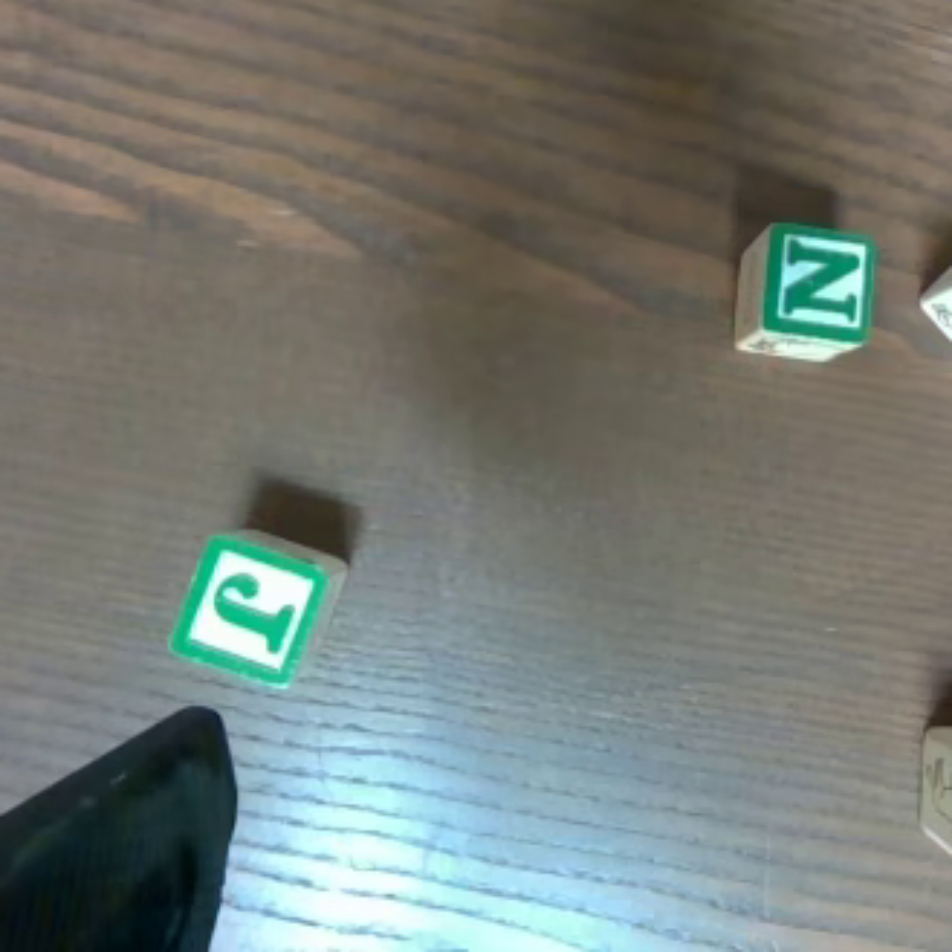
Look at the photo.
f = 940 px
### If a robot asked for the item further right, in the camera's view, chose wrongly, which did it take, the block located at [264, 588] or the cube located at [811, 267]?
the block

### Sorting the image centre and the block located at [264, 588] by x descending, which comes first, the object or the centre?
the centre

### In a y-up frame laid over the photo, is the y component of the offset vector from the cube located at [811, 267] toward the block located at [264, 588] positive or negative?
negative

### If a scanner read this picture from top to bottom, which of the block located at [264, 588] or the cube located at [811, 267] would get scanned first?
the cube

